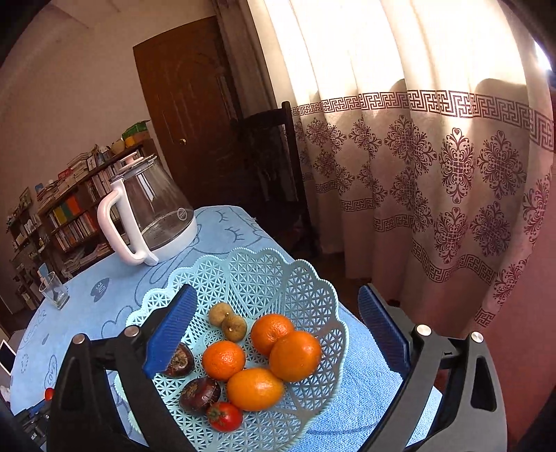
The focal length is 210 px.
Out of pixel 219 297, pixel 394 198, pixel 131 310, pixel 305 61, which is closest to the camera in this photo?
pixel 219 297

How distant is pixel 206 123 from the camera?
1681 mm

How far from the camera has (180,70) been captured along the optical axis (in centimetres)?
137.7

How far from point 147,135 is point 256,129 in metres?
1.096

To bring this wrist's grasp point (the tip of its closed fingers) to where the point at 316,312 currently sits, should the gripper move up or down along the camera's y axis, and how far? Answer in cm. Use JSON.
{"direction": "down", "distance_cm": 3.6}

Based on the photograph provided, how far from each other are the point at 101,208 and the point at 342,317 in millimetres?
365

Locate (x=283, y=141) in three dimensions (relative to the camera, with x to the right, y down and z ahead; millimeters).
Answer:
(42, -484, 1130)

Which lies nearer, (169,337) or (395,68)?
(169,337)

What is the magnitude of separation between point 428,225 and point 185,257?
553 mm

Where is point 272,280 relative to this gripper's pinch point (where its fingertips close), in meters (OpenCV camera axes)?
(-0.005, 0.018, 0.088)

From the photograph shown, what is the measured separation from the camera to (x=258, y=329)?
0.542 feet

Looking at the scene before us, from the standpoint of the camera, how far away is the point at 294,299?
0.197m

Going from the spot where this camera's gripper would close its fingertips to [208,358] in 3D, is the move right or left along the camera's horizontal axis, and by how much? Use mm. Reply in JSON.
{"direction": "left", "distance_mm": 56}

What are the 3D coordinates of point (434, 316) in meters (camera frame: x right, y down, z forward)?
(0.483, 0.271, 0.475)

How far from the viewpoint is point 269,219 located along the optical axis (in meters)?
1.255

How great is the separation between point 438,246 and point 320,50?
0.704m

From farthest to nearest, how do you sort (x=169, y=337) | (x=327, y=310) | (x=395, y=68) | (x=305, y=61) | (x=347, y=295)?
1. (x=347, y=295)
2. (x=305, y=61)
3. (x=395, y=68)
4. (x=327, y=310)
5. (x=169, y=337)

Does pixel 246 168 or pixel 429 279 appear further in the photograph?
pixel 246 168

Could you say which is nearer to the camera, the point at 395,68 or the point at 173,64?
the point at 395,68

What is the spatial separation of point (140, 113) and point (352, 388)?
7.018 feet

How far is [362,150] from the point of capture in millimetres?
693

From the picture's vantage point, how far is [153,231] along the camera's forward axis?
13.47 inches

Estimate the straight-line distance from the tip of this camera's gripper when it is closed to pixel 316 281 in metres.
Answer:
0.057

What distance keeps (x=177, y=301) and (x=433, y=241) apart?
1.742 feet

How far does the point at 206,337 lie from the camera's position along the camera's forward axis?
8.05 inches

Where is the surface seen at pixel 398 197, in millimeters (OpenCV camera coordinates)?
(390, -97, 597)

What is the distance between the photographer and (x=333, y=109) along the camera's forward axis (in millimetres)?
646
